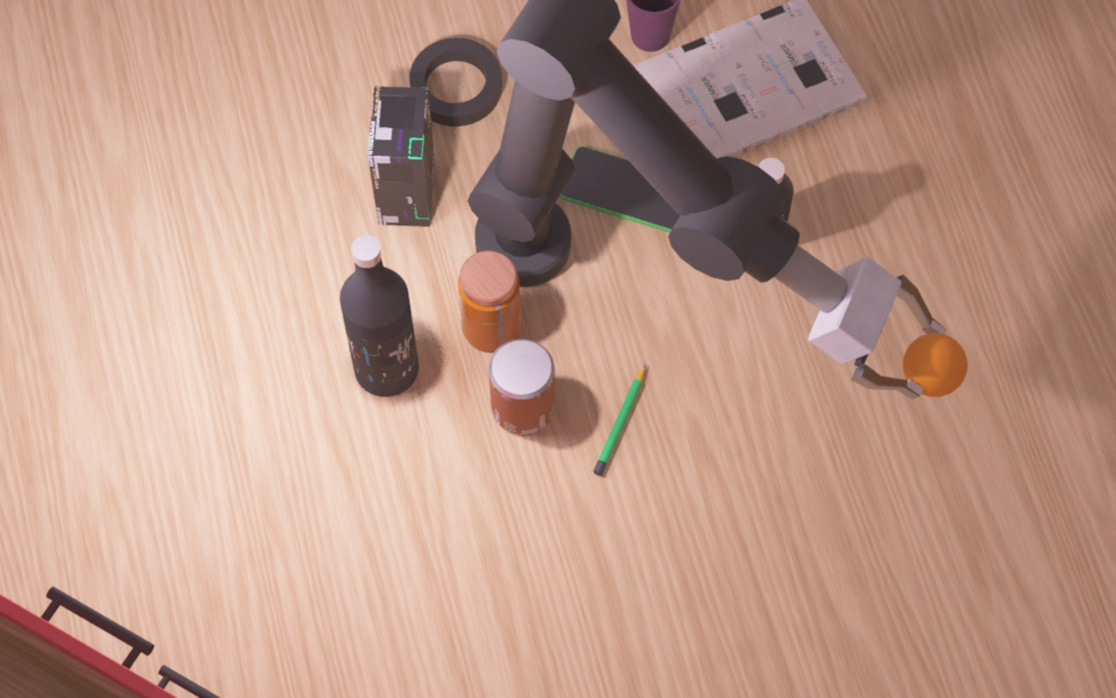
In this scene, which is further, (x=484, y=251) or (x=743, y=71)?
(x=743, y=71)

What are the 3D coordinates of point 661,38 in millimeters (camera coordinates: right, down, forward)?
(129, -386, 2635)

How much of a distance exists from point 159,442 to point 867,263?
0.838m

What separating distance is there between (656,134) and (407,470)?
54.4cm

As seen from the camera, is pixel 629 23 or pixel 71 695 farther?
pixel 629 23

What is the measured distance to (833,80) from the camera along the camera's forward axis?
2.632 m

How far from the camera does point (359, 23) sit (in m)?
2.680

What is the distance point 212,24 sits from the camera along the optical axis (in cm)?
267.9

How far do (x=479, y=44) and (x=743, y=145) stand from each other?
1.161ft

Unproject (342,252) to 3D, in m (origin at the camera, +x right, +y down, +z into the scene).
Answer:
(-0.259, -0.116, 2.543)

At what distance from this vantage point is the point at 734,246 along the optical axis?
7.021 feet

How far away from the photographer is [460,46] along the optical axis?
2.638 m

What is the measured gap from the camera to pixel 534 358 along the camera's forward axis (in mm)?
2363

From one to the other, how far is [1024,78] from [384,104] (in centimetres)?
81.4

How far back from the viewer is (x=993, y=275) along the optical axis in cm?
253.1

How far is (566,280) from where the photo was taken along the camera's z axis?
2527 mm

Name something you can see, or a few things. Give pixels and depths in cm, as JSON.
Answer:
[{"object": "jar", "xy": [489, 300], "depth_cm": 236.8}, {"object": "phone", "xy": [616, 189], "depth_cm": 257.0}]

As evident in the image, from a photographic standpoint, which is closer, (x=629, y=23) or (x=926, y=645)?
(x=926, y=645)
